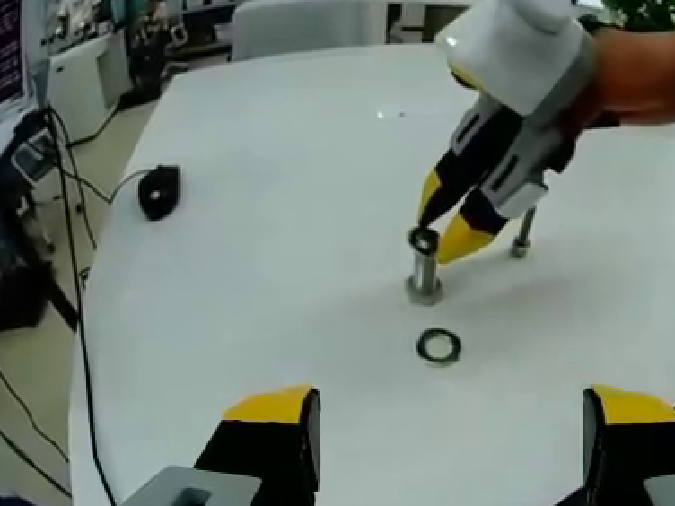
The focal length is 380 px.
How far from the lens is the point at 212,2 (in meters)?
3.627

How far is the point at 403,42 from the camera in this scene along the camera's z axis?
130.14 inches

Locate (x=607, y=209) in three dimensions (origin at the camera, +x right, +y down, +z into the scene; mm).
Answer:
(346, -55, 400)

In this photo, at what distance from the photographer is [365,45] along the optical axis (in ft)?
3.594

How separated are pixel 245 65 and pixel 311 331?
3.088 ft

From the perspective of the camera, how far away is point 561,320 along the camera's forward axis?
0.951 feet

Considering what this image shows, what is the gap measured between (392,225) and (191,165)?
1.101 ft

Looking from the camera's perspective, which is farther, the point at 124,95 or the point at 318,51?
the point at 124,95

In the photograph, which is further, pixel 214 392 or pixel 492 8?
pixel 214 392

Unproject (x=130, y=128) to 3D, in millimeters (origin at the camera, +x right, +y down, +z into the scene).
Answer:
(-1833, -975, 2779)

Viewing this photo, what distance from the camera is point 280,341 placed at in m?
0.309

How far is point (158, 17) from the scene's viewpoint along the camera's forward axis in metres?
3.027

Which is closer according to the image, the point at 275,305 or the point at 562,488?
the point at 562,488

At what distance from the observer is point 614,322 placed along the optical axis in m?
0.276

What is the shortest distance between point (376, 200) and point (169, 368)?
0.293 m

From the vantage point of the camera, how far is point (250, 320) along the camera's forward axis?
327mm

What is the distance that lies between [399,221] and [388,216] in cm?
1.5
